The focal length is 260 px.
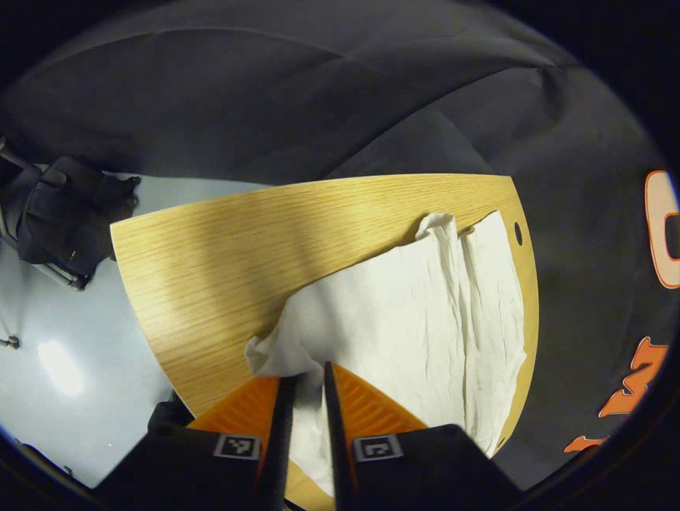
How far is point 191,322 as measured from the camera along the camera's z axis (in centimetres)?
11.1

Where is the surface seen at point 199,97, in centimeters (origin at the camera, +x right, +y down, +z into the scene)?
(-26.9, -37.7, 35.6)

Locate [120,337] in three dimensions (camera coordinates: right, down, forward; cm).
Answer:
(-74.4, 31.5, 56.5)

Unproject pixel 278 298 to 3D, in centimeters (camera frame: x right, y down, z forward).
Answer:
(-3.6, 2.9, 14.3)

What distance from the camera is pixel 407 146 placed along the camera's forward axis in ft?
1.87

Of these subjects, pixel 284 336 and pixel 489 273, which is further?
pixel 489 273

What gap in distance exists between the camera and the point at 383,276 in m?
0.18

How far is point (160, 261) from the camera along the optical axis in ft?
0.35

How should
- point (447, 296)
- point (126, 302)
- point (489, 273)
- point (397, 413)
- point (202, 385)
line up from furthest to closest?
point (126, 302) → point (489, 273) → point (447, 296) → point (202, 385) → point (397, 413)

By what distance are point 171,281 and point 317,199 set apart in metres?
0.11

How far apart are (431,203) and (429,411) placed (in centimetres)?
25.3

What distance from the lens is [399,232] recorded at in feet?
0.70

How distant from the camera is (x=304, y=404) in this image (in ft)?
0.38

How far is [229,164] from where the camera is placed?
68.4 centimetres

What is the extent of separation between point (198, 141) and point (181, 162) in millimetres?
150

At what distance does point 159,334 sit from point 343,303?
0.12m

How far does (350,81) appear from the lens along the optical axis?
1.236ft

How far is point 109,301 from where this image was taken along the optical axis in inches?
22.25

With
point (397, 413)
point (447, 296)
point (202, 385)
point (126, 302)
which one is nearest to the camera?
point (397, 413)

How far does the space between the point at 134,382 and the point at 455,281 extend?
1.02 meters

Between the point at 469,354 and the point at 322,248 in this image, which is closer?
the point at 322,248

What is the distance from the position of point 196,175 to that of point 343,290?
82.5 cm

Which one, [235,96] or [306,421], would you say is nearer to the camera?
[306,421]
